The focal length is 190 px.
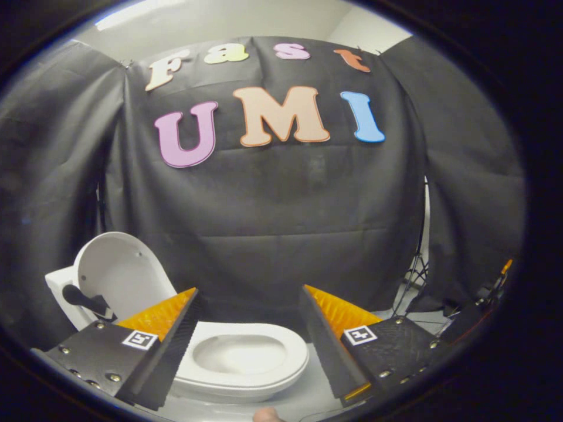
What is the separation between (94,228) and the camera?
0.52m

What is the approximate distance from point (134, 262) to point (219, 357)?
0.43 m

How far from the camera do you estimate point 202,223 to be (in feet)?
2.36

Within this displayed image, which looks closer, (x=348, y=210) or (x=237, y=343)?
(x=237, y=343)

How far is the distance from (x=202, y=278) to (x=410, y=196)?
1.03 m

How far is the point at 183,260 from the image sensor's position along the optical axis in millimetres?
728

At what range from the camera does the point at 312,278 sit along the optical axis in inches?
28.80

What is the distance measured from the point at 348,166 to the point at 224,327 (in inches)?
32.07

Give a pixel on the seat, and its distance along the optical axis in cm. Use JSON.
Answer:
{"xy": [243, 357], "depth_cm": 40.9}

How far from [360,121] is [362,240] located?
595mm

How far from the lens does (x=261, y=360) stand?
396 millimetres

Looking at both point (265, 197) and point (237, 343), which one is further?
point (265, 197)

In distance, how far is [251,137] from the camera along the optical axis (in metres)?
0.71

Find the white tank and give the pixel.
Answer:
[60,286]

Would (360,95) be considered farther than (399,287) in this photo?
No

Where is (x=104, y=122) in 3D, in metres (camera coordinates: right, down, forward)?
(-0.817, -0.522, 0.521)

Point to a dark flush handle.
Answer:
(84, 299)

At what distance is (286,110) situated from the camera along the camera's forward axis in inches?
27.70

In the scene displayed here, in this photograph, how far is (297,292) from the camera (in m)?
0.73

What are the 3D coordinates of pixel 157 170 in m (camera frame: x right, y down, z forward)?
(-0.538, -0.217, 0.706)
